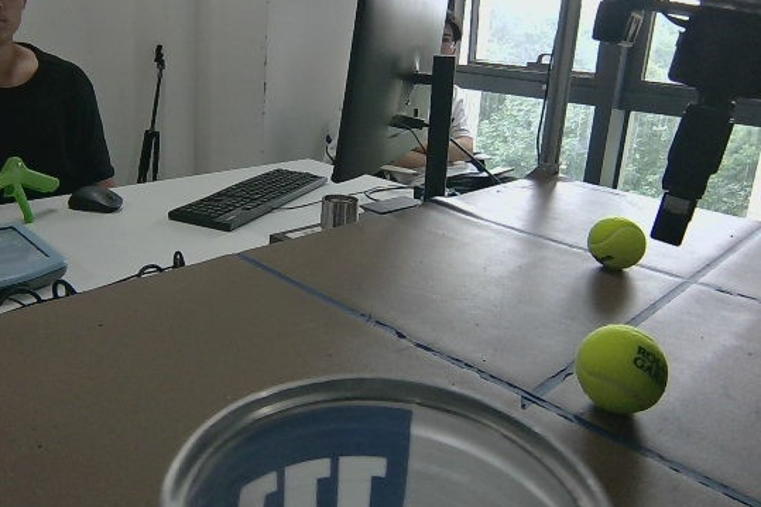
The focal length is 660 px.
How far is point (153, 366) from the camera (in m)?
0.56
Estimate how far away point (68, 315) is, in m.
0.64
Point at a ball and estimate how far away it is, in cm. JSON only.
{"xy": [621, 365], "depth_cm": 49.9}
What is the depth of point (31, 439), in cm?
45.4
